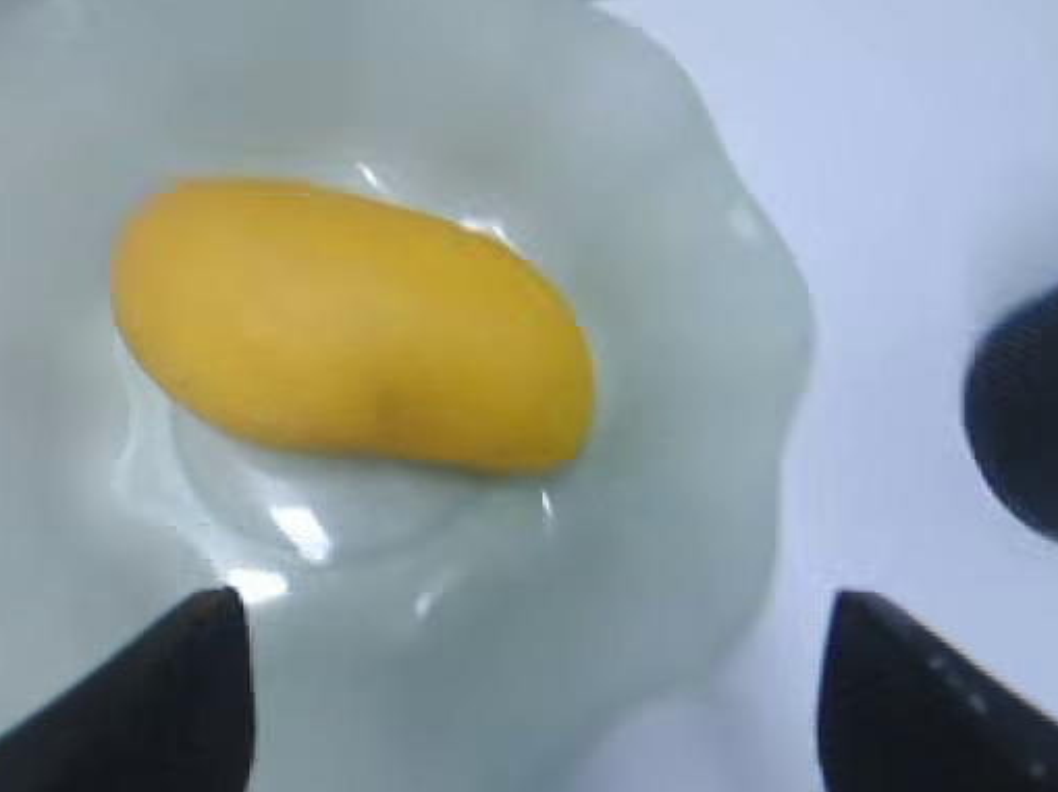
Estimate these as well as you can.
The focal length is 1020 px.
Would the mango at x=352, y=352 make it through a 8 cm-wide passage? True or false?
True
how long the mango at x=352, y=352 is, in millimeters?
It's 107 mm long.
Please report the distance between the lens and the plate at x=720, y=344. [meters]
Roughly 0.239 m from the viewpoint.
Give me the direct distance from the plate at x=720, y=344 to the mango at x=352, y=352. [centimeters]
approx 8.6 cm
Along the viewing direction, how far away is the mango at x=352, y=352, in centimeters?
21.5 cm or so.
